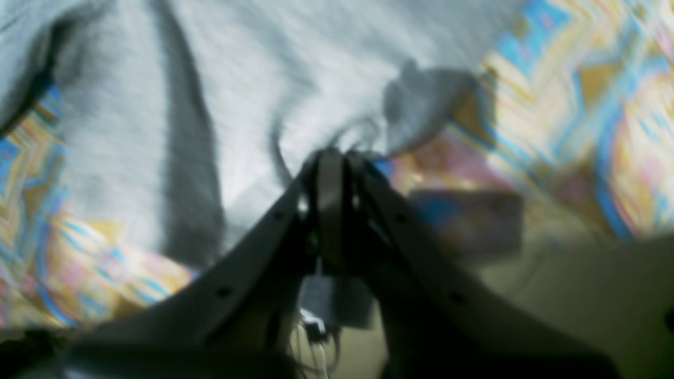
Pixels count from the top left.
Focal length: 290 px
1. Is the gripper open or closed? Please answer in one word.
Closed
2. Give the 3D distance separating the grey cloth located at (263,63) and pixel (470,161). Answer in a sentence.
It comes to 8.9 cm.
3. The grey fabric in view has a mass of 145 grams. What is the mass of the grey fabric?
The mass of the grey fabric is 145 grams.
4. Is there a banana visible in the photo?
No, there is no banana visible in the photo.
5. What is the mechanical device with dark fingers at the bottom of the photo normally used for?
It is normally used for grasping and holding objects.
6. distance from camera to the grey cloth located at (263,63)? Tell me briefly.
Roughly 11.1 cm from the viewpoint.
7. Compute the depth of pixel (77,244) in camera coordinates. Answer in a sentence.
I'd say 12.9 cm.
